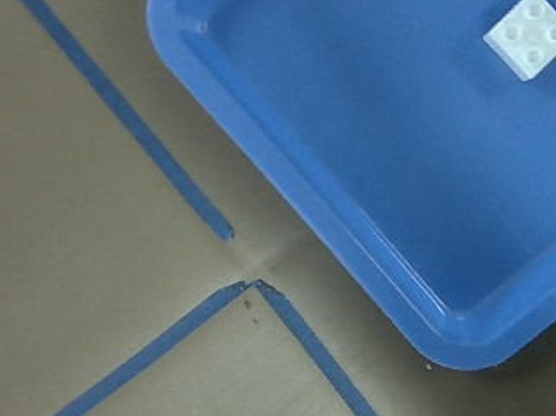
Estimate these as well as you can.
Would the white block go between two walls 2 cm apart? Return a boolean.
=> False
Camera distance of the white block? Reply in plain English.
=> I'd estimate 40.6 cm.
